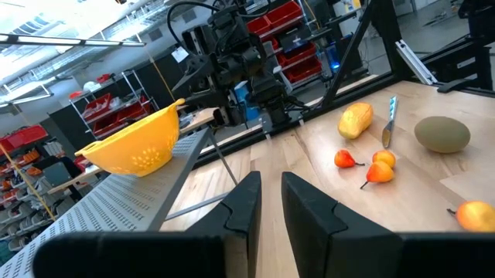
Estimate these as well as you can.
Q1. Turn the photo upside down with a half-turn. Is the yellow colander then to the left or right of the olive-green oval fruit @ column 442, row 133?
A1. right

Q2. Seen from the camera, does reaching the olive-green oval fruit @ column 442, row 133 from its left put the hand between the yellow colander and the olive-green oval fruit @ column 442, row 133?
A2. yes

